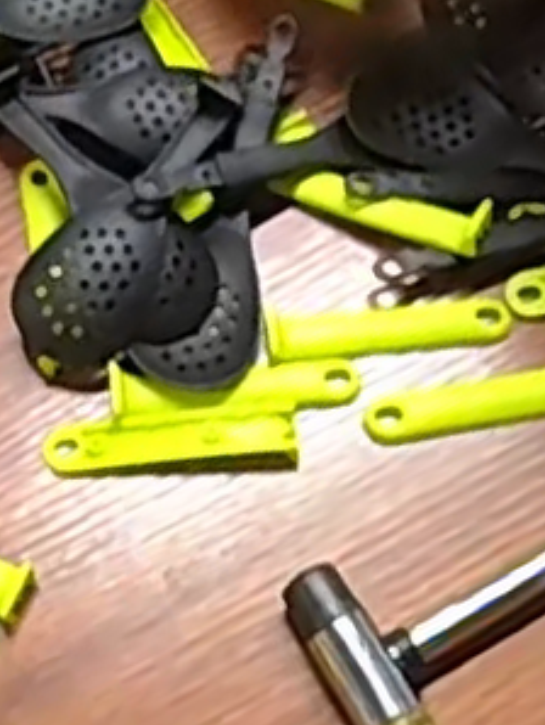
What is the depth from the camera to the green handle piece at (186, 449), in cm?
43.3
